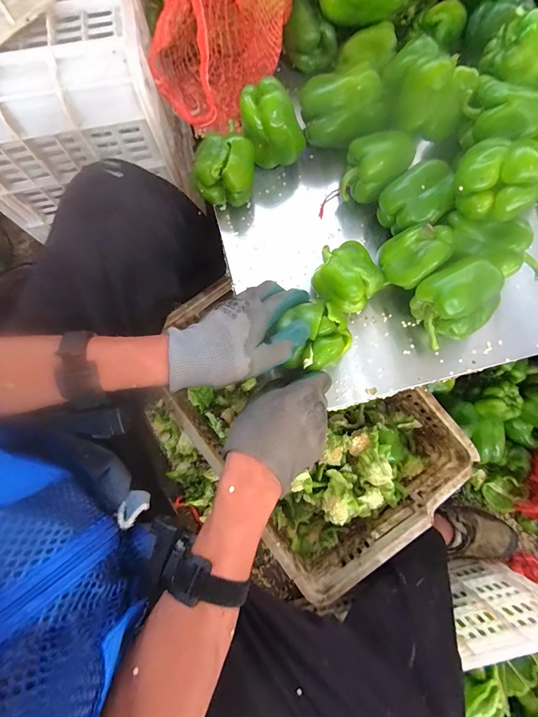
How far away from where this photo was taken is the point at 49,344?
330 millimetres

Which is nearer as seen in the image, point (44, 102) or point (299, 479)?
point (44, 102)

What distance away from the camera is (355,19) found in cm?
48.8

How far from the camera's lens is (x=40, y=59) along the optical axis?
15.91 inches

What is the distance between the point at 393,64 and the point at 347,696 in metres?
0.754

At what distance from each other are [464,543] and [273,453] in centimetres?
57.4

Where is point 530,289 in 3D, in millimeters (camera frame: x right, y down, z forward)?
(359, -94, 474)

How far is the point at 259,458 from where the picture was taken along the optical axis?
341 mm

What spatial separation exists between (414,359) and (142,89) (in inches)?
18.68

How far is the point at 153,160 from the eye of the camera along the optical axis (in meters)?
0.518

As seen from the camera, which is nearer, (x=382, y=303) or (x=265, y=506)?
(x=265, y=506)

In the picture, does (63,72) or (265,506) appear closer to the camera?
(265,506)

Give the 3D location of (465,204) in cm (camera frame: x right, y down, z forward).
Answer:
(22.9, -18.0, 40.4)

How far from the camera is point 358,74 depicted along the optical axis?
44.2cm

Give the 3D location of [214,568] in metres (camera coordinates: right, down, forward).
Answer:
(-0.048, 0.185, 0.304)

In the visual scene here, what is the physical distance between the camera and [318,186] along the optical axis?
51.5 cm

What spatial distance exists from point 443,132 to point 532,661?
891 mm

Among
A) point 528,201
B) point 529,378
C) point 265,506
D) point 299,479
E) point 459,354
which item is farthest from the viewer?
point 529,378

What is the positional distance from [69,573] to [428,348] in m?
0.451

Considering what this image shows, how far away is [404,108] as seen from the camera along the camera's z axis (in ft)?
1.445

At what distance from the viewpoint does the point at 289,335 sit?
363mm

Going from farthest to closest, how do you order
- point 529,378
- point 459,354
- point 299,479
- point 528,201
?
point 529,378, point 299,479, point 459,354, point 528,201

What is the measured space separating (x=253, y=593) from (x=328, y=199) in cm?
55.7
